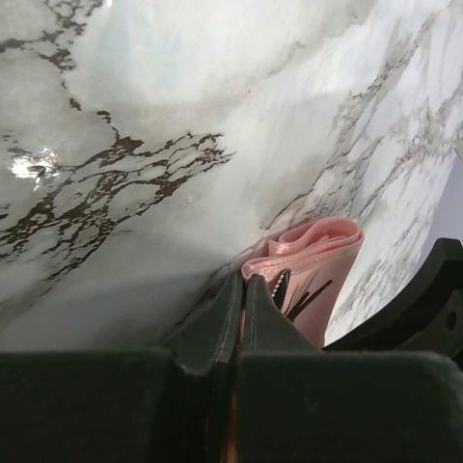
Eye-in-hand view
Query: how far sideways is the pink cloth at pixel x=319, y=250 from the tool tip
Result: About 3.1 centimeters to the right.
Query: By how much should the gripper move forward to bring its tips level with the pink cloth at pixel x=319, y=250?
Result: 2.6 centimeters ahead.
